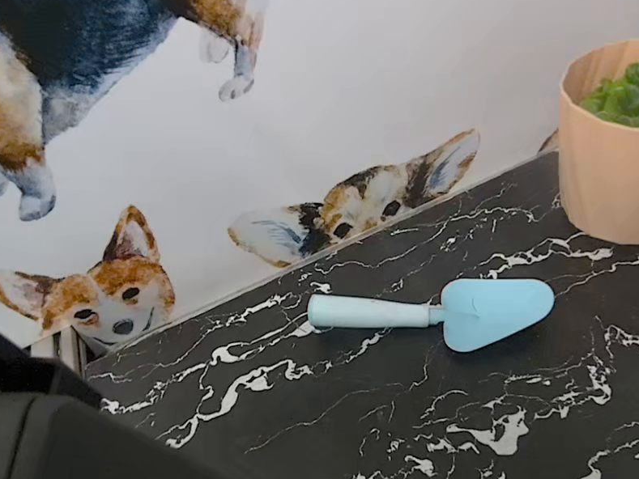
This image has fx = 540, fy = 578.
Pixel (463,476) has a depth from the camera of 36 cm.
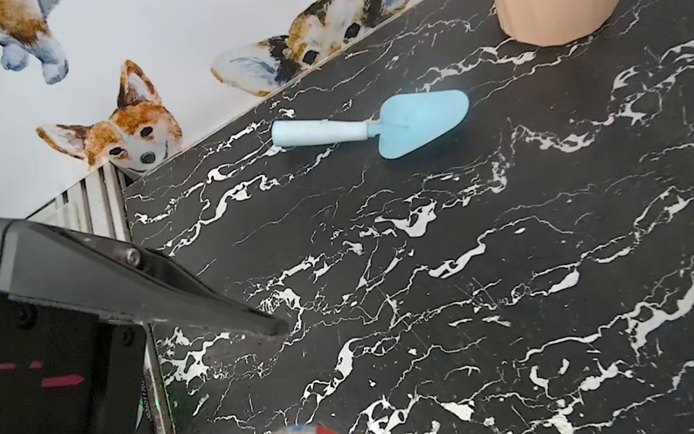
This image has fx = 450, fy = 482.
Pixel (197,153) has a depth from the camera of 54 cm.
